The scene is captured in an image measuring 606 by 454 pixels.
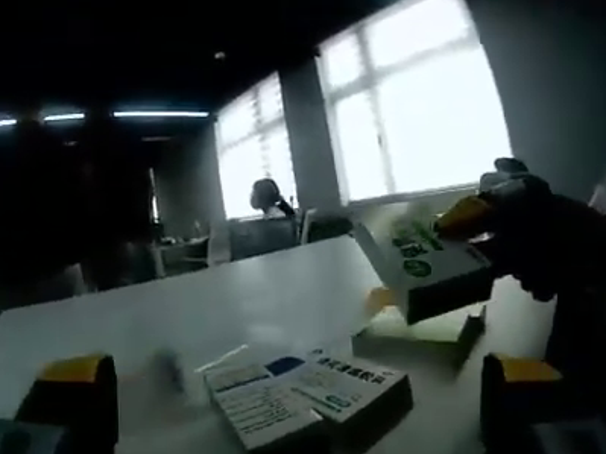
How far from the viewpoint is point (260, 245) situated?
2218 mm

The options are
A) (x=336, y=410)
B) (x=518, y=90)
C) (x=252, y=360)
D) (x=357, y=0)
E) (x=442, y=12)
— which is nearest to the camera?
(x=336, y=410)

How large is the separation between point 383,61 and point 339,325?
2.962 meters

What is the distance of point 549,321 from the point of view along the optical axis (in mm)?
292

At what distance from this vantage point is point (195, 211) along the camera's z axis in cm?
582.2

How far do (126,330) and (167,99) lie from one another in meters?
4.683

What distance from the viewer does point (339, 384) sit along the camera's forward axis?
244 millimetres

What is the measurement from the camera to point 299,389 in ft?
0.803

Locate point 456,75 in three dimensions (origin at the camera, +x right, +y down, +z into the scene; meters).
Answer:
(1.284, -1.253, 2.233)

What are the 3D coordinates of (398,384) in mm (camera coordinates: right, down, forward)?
(77, 129, 230)

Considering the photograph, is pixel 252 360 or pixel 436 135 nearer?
pixel 252 360

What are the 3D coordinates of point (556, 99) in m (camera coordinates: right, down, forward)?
(1.843, -0.893, 1.636)

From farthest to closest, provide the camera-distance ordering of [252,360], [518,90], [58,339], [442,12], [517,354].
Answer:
[442,12]
[518,90]
[58,339]
[252,360]
[517,354]

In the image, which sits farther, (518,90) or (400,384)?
(518,90)

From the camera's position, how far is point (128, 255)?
4.623 ft

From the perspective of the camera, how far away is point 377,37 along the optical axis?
2715 millimetres

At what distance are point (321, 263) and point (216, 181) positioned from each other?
465.9 cm

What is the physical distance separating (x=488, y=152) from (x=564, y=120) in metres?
0.710

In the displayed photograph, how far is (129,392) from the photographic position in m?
0.302

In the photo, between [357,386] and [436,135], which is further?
[436,135]

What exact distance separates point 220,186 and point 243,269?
172.89 inches

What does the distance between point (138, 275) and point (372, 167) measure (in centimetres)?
242.2

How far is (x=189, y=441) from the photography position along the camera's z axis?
0.218 m
